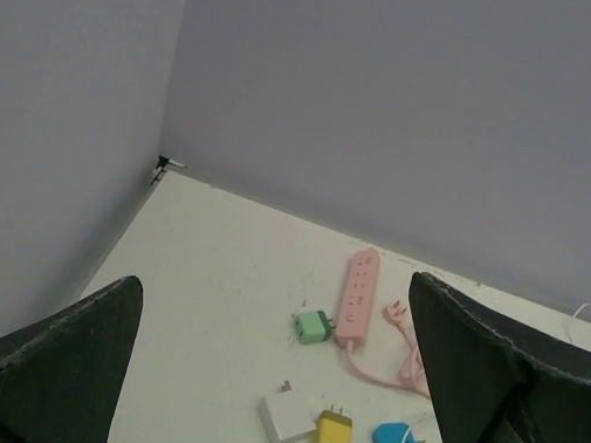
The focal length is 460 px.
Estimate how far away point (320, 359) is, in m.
0.66
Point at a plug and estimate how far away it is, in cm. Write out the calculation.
Pixel: (286, 417)
Edge pixels: (278, 392), (294, 441)
Span in the image = √((294 − 278)² + (441 − 392)²) = 52 px
Real span ≈ 6.0 cm
Depth = focal length × real span ÷ span in the image = 460 × 6.0 ÷ 52 = 53.1 cm
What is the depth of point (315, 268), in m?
0.80
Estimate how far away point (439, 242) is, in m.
0.92
